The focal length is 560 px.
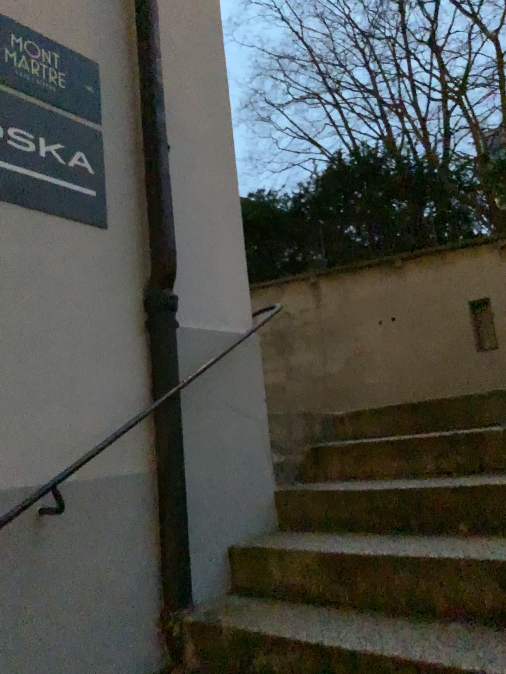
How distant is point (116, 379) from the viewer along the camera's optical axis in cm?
204

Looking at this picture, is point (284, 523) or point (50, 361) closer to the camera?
point (50, 361)

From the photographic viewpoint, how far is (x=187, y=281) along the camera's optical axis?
2387 mm

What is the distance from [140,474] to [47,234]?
90cm

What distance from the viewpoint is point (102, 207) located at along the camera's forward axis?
213 cm

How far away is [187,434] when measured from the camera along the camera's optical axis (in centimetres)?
221

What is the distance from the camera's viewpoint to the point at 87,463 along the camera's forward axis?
186 cm

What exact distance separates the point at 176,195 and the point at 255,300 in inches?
27.5

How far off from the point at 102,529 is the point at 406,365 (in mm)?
1639

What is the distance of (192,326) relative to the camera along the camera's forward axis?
7.70ft

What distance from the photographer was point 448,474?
87.1 inches

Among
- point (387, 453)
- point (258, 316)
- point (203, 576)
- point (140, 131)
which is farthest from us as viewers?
point (258, 316)

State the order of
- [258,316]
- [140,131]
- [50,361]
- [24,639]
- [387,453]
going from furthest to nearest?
[258,316] > [387,453] > [140,131] > [50,361] > [24,639]

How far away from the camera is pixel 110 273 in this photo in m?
2.11

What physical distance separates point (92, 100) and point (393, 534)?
201 cm

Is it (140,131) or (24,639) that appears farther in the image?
(140,131)

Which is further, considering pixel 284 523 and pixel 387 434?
pixel 387 434

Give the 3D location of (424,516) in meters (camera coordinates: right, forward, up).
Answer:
(0.62, 2.01, -0.67)

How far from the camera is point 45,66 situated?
2.06 m

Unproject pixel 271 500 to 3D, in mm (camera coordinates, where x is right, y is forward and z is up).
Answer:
(86, 2477, -749)

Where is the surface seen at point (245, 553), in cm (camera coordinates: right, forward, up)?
(-3, 217, -86)

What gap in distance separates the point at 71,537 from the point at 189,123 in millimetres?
1854

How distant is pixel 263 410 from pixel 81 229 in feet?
3.74
